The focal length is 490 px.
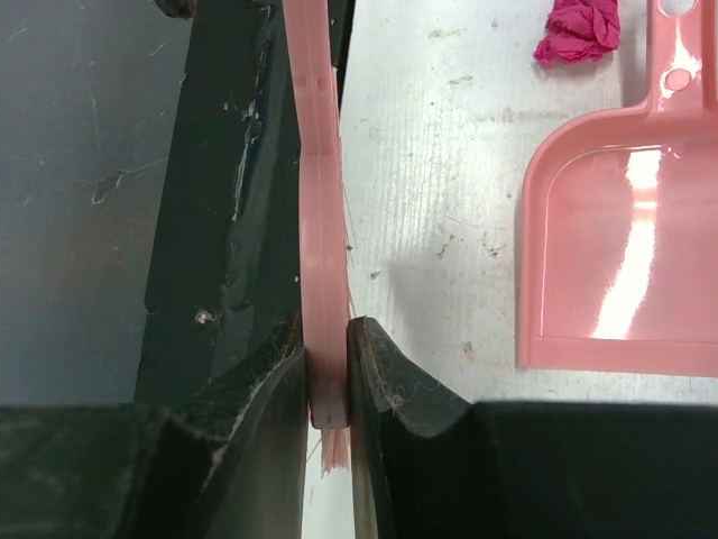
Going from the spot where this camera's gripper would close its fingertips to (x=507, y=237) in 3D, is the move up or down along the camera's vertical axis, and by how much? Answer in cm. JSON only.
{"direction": "up", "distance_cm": 3.6}

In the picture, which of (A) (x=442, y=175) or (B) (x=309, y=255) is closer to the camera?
(B) (x=309, y=255)

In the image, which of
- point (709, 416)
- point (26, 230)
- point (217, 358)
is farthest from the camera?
point (26, 230)

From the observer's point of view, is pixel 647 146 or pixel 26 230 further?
pixel 26 230

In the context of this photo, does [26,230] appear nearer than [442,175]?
No

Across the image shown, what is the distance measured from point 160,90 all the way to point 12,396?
0.928ft

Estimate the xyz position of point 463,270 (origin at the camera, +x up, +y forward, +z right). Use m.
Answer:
(0.000, 0.282, 0.060)

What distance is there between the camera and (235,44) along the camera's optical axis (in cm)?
36.2

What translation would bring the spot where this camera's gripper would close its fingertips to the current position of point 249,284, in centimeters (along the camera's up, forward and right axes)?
(0.8, 17.9, -6.5)

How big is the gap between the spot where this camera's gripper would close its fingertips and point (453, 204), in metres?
0.164

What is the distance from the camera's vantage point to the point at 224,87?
0.358 meters

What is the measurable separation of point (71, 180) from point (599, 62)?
0.404 m

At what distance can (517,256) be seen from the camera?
0.273 m

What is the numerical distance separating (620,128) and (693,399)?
13.5cm

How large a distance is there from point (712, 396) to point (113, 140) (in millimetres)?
435

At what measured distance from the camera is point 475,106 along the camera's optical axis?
0.294 m

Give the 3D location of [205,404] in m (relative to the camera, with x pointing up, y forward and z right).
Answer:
(-0.022, 0.079, -0.025)

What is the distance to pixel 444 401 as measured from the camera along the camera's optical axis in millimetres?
83

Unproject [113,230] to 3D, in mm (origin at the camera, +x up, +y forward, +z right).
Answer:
(31, 378, -195)

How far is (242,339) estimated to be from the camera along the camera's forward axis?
32.4 cm

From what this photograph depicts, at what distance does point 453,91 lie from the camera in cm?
30.0

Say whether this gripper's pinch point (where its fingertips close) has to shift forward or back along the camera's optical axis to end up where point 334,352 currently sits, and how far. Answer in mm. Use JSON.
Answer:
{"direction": "back", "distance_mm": 34}

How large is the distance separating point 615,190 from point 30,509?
284mm

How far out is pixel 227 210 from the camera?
0.342 m

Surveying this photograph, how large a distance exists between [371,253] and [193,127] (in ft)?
0.577

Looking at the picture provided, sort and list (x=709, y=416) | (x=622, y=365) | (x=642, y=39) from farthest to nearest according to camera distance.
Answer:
(x=642, y=39) > (x=622, y=365) > (x=709, y=416)

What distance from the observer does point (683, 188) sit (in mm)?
250
